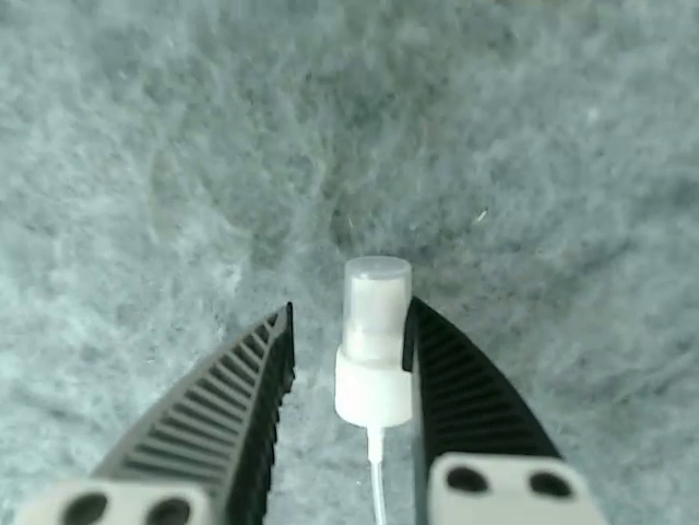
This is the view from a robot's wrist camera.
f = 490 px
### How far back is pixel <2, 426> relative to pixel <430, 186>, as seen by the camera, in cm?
2.9

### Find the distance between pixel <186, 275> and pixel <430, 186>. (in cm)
7.3

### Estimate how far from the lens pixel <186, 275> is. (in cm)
14.2

